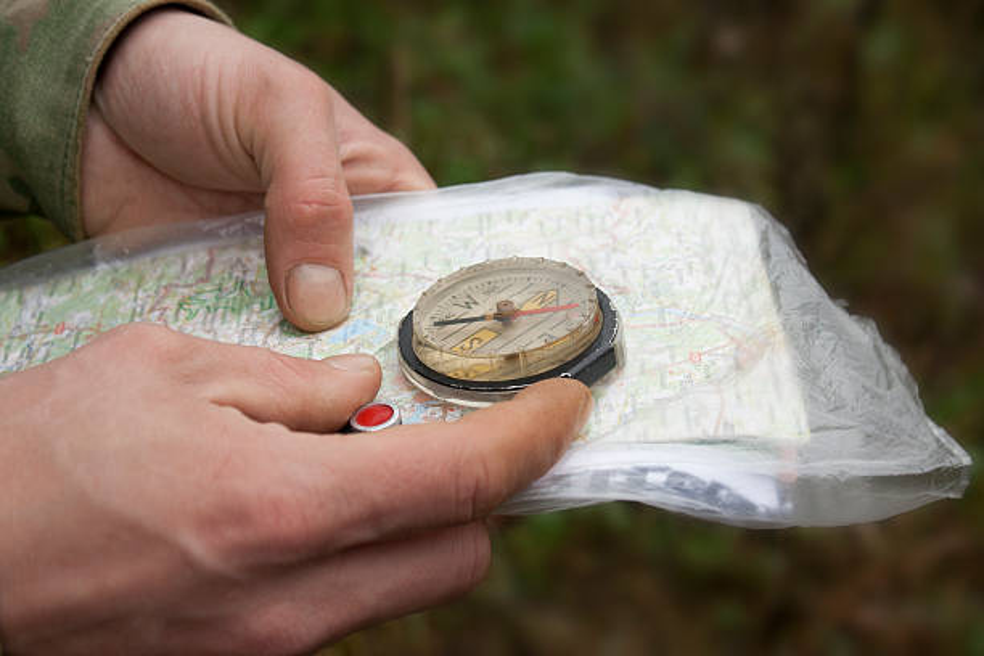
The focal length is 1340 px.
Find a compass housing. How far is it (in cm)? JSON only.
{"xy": [508, 388], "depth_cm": 35.0}
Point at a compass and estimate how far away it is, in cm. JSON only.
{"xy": [508, 330], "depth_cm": 36.6}
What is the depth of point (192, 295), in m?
0.420
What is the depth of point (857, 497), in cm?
34.2
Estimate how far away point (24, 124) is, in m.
0.447
